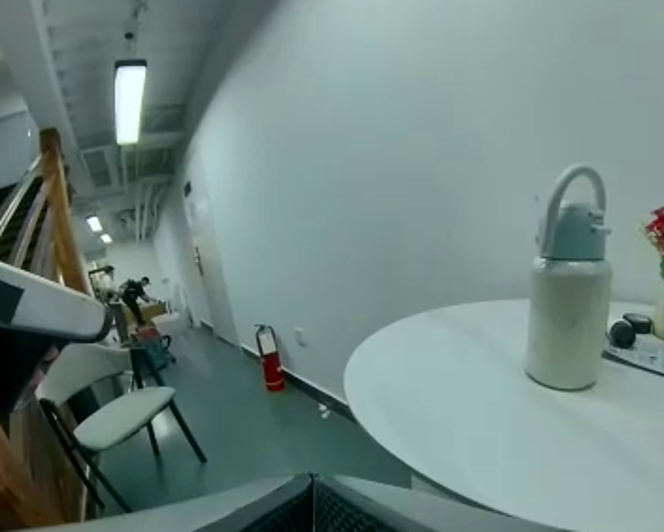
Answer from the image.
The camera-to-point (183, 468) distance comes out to 1050 mm.
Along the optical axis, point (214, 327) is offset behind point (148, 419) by 2583 mm.
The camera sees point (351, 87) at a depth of 992 mm.
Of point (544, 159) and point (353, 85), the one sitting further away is point (353, 85).
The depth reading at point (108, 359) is 1085 mm.
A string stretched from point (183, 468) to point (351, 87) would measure 1772 mm.
